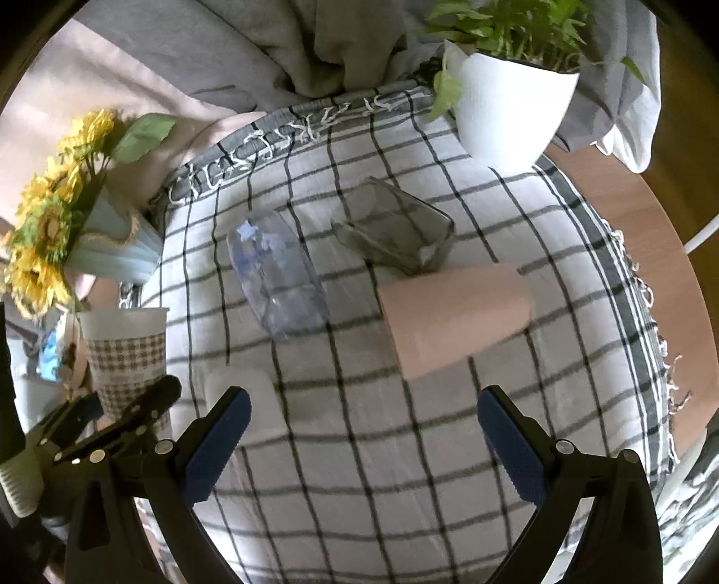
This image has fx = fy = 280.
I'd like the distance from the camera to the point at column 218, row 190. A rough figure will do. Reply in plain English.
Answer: The point at column 218, row 190 sits 36 cm from the camera.
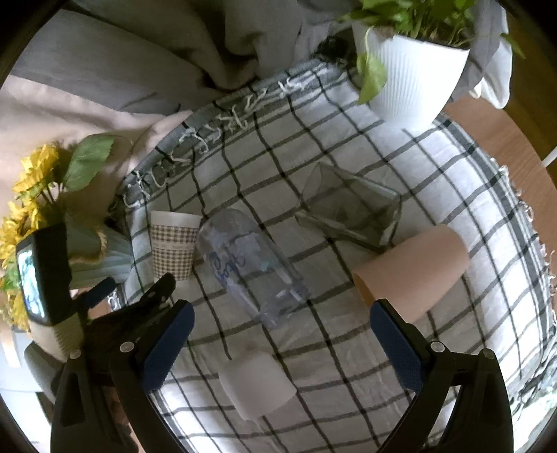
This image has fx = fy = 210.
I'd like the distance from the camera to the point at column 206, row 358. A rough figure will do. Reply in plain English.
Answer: The point at column 206, row 358 sits 25 cm from the camera.
